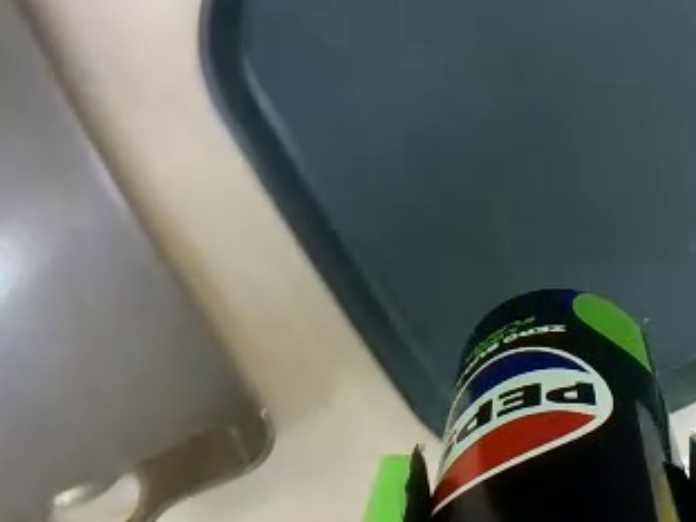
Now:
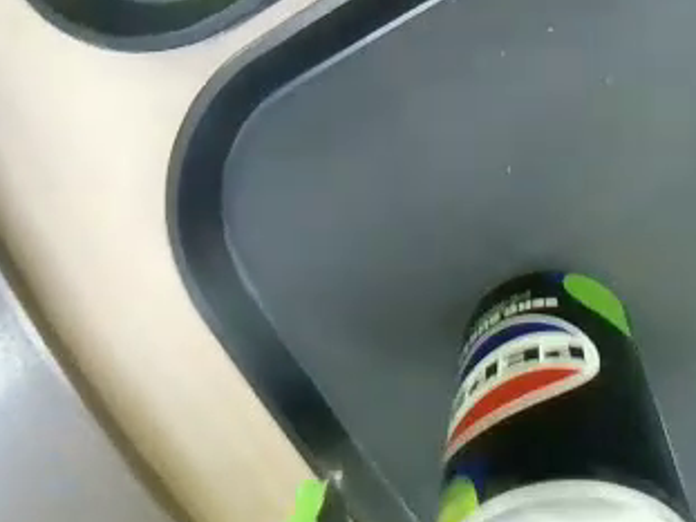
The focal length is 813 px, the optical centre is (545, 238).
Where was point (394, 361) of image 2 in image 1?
[369, 154]
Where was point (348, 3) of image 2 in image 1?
out of view
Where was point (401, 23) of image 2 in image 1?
out of view
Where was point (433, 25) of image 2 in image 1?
out of view
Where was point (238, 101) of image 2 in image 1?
out of view
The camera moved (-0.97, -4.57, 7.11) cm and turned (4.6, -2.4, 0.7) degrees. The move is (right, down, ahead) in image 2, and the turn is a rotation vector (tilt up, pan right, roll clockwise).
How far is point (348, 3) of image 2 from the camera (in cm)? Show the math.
In image 1: out of view, so can't triangulate
Estimated depth ≈ 21.5 cm
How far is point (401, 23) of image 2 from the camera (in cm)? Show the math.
In image 1: out of view, so can't triangulate
Estimated depth ≈ 21.8 cm
